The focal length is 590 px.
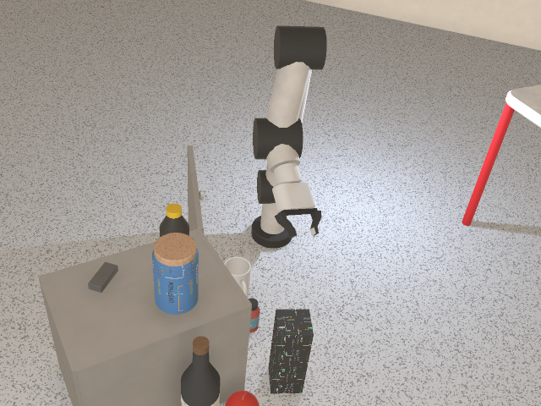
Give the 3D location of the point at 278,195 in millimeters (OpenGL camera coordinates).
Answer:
(17, 16, -1282)

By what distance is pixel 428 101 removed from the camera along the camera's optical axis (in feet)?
8.24

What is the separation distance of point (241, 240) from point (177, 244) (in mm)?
676

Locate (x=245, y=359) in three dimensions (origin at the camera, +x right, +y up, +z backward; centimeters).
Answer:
(-5.3, -33.3, -125.6)

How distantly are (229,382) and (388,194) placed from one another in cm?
94.3

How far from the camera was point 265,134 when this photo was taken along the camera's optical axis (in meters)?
1.30

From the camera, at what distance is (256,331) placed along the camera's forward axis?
58.18 inches

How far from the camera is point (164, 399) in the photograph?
1190 millimetres

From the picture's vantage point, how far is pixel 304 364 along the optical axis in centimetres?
128.0

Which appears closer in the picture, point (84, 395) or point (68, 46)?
point (84, 395)

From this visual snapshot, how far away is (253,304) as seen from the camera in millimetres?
1431

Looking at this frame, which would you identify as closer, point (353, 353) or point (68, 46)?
point (353, 353)

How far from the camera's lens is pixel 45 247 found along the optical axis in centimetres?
164.7

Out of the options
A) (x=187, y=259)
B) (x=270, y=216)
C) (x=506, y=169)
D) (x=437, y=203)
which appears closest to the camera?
(x=187, y=259)

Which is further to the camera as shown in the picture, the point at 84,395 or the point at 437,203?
the point at 437,203

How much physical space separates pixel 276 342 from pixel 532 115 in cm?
89.4

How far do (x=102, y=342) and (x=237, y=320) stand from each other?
25.7 centimetres

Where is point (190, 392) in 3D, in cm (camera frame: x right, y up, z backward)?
(-15.0, -35.7, -111.0)

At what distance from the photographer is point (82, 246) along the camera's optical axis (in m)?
1.66

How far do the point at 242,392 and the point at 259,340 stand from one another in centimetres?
20.5

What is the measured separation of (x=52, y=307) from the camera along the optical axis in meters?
1.11

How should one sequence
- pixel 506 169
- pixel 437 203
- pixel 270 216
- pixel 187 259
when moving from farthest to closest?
pixel 506 169
pixel 437 203
pixel 270 216
pixel 187 259

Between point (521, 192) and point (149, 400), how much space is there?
147.6 cm
